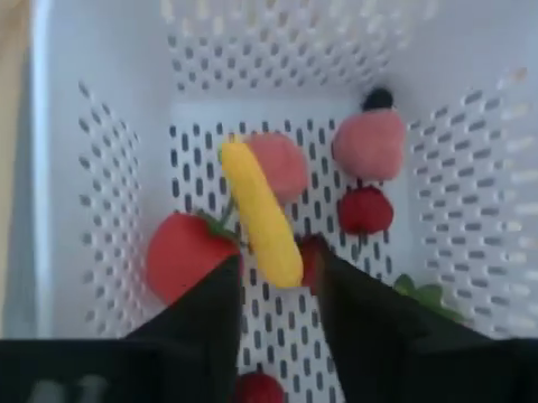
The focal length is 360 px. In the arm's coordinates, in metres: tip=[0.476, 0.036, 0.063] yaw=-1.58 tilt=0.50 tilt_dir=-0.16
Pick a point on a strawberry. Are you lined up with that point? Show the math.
Strawberry: pixel (188, 250)
Going straight down, the gripper lands at: (263, 266)
Offset right in the picture ≈ -0.028 m
Offset up in the picture ≈ 0.006 m
Picture right, in the arm's axes = (cos(yaw), sin(yaw)) = (cos(-1.58), sin(-1.58)) = (-0.009, -1.000)
Picture up, in the arm's axes = (-sin(yaw), cos(yaw)) = (1.000, -0.009)
Move = offset right * picture right + offset up * picture up = -0.028 * (-0.009, -1.000) + 0.006 * (1.000, -0.009) = (0.006, 0.028) m
Goal = tip + move = (0.476, 0.036) + (0.006, 0.028) = (0.482, 0.064) m
Distance to move = sqrt(0.006^2 + 0.028^2) = 0.029 m
Lined up (within 0.02 m)? 0.029 >= 0.02, so no
